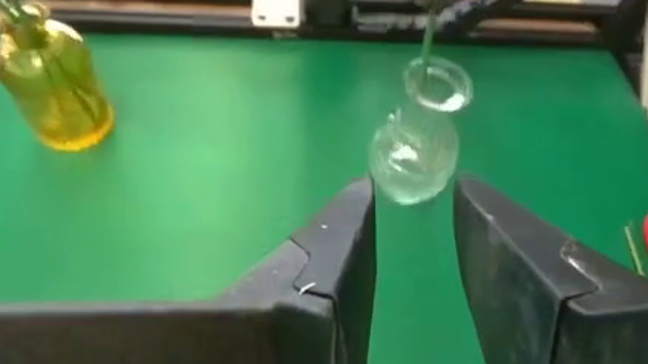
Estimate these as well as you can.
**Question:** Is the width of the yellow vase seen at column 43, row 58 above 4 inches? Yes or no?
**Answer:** No

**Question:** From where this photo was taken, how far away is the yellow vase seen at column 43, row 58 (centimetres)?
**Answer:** 37.0 centimetres

